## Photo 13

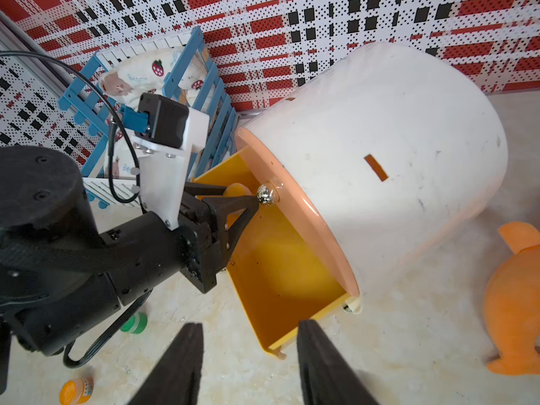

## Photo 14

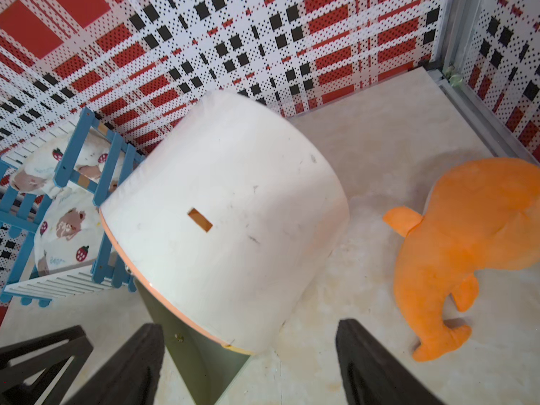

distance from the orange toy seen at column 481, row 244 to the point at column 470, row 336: 10.5 cm
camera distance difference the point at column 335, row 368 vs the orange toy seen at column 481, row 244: 5.0 cm
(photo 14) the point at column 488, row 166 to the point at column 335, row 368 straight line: 28.2 cm
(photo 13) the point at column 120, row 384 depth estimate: 37.9 cm
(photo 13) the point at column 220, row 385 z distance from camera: 35.3 cm
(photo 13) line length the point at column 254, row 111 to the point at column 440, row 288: 54.9 cm
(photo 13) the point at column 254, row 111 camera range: 67.7 cm
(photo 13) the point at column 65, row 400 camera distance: 35.0 cm
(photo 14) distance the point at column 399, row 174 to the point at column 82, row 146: 56.4 cm
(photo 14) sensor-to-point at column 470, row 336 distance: 29.5 cm
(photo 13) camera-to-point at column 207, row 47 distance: 55.0 cm
